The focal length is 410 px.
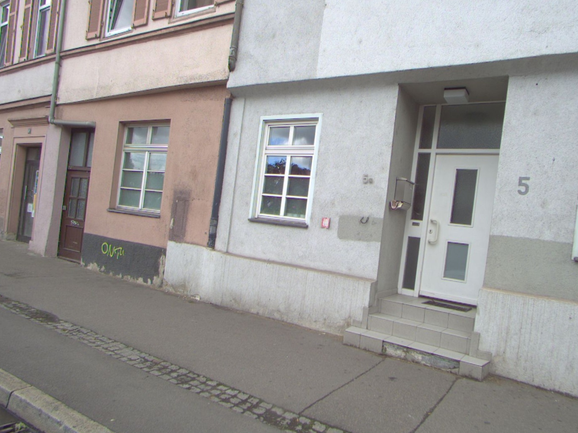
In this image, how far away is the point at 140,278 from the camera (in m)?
8.23

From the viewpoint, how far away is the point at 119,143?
9.04 meters

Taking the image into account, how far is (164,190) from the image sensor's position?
8035 millimetres

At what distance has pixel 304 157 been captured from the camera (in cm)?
655

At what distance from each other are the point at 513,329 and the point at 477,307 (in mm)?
1252

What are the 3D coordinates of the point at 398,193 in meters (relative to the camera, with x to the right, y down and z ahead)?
(1.56, -0.31, 5.77)

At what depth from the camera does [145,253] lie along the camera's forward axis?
320 inches

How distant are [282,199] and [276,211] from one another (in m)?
0.28

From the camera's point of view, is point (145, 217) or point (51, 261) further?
point (51, 261)

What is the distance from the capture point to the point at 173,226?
780 cm

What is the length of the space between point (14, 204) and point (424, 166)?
10.7m

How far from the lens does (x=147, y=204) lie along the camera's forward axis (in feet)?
28.2

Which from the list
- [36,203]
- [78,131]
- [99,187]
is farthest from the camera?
[36,203]

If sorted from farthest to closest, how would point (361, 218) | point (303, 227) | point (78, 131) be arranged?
point (78, 131) > point (303, 227) > point (361, 218)

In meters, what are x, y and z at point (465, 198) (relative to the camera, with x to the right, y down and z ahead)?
(3.10, -0.30, 7.09)

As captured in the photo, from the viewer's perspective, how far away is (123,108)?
895 cm

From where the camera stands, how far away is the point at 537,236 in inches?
178

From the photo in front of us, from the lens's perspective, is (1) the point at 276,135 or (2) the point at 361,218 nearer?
(2) the point at 361,218

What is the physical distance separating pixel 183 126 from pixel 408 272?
4812 mm

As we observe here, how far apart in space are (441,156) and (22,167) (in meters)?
11.0

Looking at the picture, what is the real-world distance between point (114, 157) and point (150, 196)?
129 centimetres

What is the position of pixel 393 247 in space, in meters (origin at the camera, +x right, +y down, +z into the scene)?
(1.51, 0.43, 5.89)

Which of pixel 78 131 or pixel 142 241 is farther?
pixel 78 131
